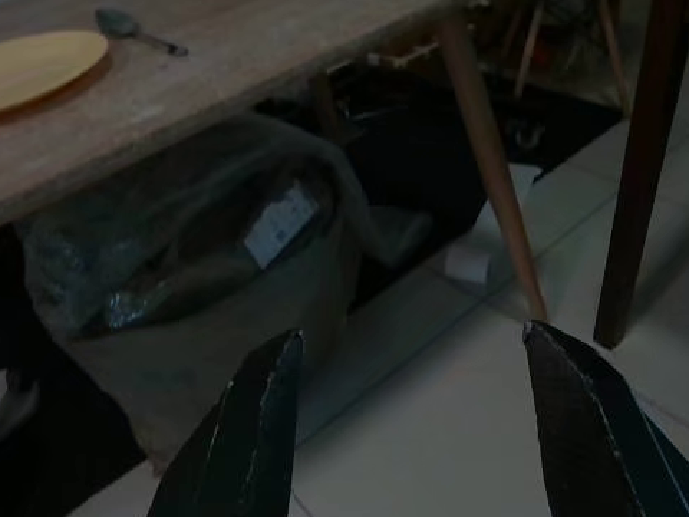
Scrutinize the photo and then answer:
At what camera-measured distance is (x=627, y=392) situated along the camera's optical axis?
83 millimetres

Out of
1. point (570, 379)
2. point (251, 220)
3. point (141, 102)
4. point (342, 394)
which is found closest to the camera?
point (570, 379)

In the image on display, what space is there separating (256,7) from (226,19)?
40 millimetres

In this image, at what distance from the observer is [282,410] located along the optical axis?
91 millimetres

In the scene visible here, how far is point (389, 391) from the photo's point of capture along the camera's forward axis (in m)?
1.010

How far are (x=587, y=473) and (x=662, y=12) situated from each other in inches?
29.45

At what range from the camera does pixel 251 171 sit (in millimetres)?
847

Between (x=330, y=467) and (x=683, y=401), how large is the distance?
56.8cm

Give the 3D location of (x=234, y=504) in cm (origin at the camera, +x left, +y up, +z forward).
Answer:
(1.3, -2.9, 6.9)

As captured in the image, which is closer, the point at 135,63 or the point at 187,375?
the point at 135,63

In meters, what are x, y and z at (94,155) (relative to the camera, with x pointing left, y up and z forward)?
(0.187, 0.077, 0.448)

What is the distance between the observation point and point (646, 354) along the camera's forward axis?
0.984m

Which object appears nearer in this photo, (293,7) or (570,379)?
(570,379)

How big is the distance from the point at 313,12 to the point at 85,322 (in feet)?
1.549

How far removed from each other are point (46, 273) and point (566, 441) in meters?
0.805

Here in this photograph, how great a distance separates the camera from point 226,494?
0.234 feet

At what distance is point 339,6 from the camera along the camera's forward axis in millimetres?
609

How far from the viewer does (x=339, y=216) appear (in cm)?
86.4

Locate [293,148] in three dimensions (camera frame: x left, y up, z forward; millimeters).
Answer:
(77, 167, 900)

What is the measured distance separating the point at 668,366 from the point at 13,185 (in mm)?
968

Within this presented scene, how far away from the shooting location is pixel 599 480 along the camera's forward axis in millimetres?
77

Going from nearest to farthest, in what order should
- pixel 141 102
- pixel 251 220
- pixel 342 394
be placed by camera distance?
pixel 141 102, pixel 251 220, pixel 342 394

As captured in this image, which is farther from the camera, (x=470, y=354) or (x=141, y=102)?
(x=470, y=354)
